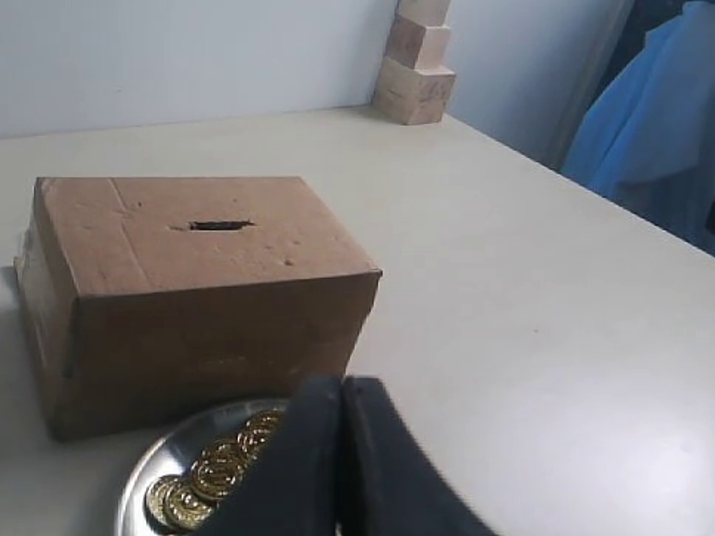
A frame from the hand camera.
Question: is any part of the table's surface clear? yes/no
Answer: yes, the right side is clear

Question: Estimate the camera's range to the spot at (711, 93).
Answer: 1355 millimetres, roughly.

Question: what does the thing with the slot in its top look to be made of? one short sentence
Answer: It looks like it's made of cardboard.

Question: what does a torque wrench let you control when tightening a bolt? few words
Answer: how much torque is applied

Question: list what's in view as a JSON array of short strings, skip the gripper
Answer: ["brown box with a slot", "round metal plate", "gold coins", "stacked wooden-looking blocks", "table", "blue cloth", "wall"]

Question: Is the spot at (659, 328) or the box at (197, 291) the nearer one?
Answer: The box at (197, 291) is nearer.

